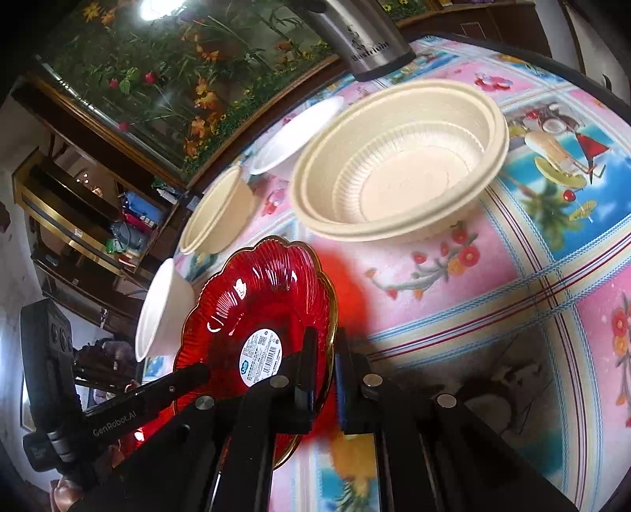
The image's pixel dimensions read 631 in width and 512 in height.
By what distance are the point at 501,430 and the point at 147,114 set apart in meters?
1.681

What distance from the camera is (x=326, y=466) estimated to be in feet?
0.329

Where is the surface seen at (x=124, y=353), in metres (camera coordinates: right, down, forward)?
(-2.813, 1.169, 2.463)

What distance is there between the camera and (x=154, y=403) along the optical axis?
0.108 metres

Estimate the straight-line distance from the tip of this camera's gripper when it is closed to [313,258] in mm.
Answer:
44

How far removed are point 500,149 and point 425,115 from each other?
0.097 metres

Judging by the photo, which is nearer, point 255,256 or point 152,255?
point 255,256

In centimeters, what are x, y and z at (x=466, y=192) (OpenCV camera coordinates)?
(5.6, -3.1, 7.8)

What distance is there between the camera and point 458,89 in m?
0.103

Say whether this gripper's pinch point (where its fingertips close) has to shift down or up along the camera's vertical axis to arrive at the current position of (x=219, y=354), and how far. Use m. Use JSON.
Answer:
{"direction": "down", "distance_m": 0.033}

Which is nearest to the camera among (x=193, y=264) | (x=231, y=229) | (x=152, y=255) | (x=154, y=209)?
(x=231, y=229)

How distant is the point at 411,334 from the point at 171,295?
240mm

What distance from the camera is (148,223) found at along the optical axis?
153.9cm

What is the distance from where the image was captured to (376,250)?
15.1 cm

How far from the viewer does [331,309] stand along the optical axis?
110 mm

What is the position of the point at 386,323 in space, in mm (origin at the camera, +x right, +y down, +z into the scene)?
(34, 28, 123)

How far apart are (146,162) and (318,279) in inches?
62.69

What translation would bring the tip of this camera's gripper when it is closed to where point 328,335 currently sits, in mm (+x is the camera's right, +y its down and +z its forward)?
(2, -7, -22)

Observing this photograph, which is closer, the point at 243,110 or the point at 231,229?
the point at 231,229

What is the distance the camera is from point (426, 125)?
0.487 feet

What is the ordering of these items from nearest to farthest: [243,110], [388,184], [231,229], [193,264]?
[388,184] < [231,229] < [193,264] < [243,110]

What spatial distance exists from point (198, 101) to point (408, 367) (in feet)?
4.579

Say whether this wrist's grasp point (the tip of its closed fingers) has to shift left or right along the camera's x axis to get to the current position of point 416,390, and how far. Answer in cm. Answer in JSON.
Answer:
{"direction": "right", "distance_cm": 4.3}

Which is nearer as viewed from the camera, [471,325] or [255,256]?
[471,325]

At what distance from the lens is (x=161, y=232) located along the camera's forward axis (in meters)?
1.350

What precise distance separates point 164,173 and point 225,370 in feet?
4.989

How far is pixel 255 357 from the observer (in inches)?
6.28
